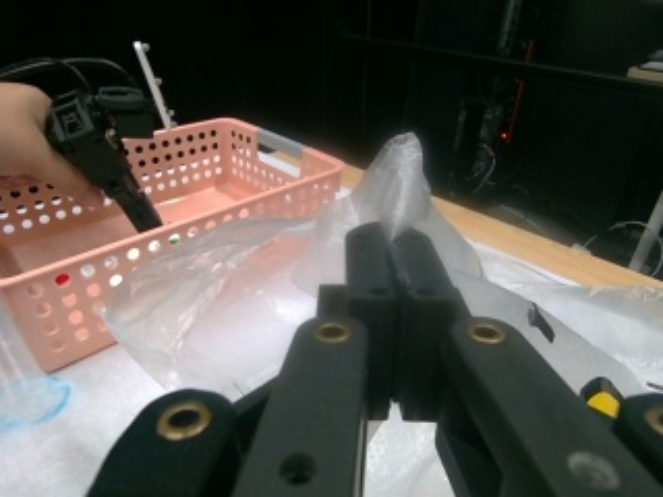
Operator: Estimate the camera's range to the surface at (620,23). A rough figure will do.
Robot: I'd say 1.53 meters.
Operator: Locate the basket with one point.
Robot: (220,172)
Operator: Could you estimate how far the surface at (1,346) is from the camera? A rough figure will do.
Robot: The depth is 0.33 meters.
